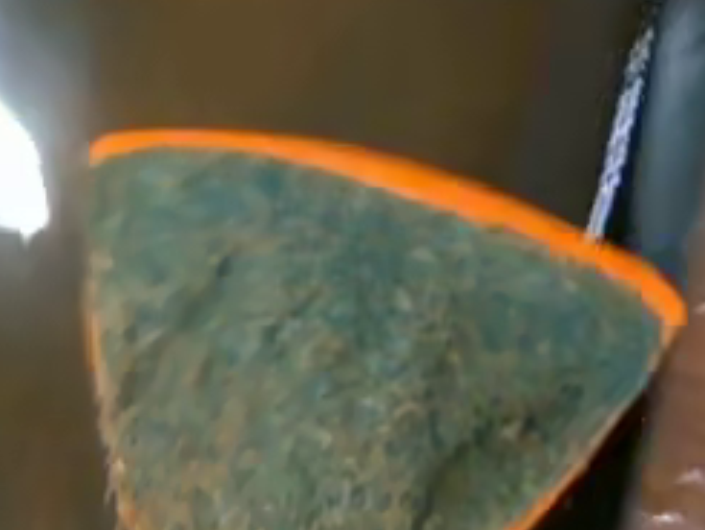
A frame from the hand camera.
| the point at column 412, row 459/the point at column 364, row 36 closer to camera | the point at column 412, row 459 |
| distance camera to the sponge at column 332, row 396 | 78 mm |
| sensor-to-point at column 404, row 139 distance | 185 mm |
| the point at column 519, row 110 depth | 185 mm |
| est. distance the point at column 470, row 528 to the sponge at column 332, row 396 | 17 mm |
